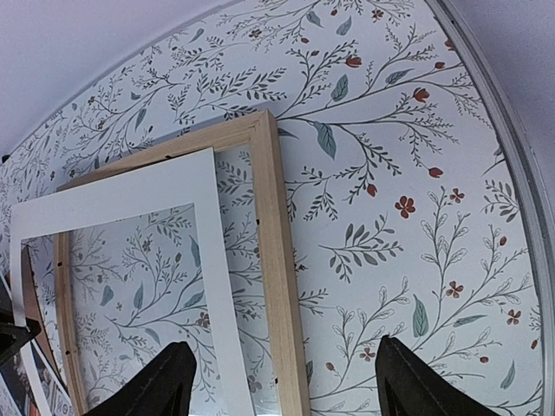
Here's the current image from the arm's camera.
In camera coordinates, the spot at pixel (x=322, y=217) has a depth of 9.7 inches.
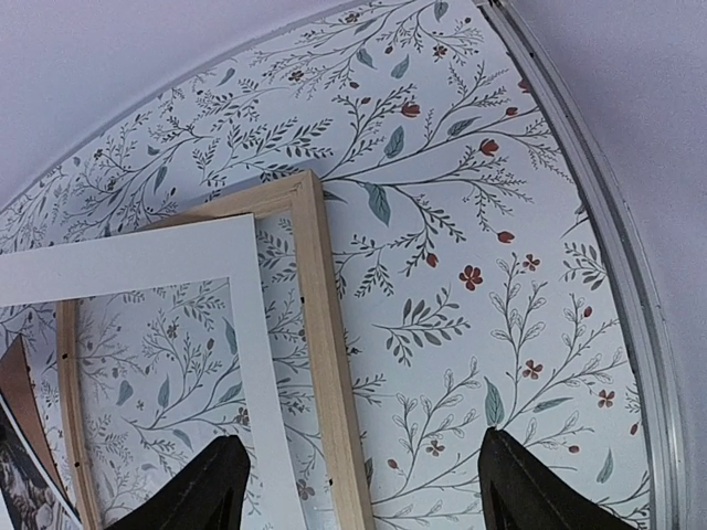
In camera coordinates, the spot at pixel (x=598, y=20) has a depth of 8.2 inches.
